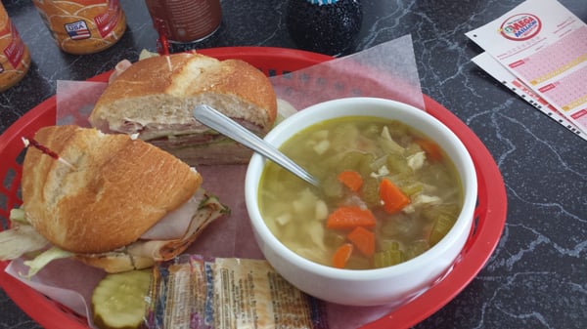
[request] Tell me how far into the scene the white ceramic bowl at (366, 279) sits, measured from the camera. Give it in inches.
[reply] approx. 16.2 inches
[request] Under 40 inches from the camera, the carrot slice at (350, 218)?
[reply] yes
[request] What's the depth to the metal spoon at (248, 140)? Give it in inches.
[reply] approx. 18.6 inches
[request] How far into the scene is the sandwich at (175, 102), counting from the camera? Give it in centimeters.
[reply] approx. 53.2 centimeters
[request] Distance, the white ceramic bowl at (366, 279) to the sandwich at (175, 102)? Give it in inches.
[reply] approx. 7.6 inches
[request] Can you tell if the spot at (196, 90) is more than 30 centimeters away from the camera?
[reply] yes
